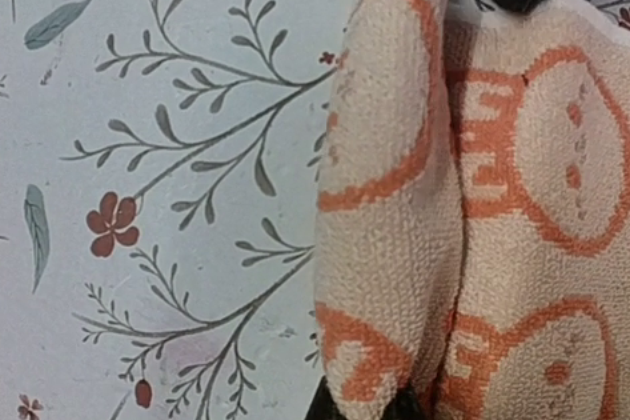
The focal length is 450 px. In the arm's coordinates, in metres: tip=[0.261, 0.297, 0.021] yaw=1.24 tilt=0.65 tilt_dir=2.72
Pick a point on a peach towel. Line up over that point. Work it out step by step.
Peach towel: at (552, 215)
Spot straight below the gripper: (366, 390)
Gap right in the picture ≈ 0.041 m
Gap up in the picture ≈ 0.037 m
Picture right, in the arm's axes = (cos(yaw), sin(yaw)) = (cos(1.24), sin(1.24)) = (0.325, 0.946)
Picture up, in the arm's axes = (-sin(yaw), cos(yaw)) = (-0.946, 0.325)
Move = gap right · picture right + gap up · picture up = 0.041 · (0.325, 0.946) + 0.037 · (-0.946, 0.325) = (-0.022, 0.051) m
Target = tip + move = (0.261, 0.297) + (-0.022, 0.051) = (0.239, 0.348) m
Length of the move = √((-0.022)² + 0.051²) = 0.056 m
Lined up before moving (within 0.02 m)? 0.056 ≥ 0.02, so no
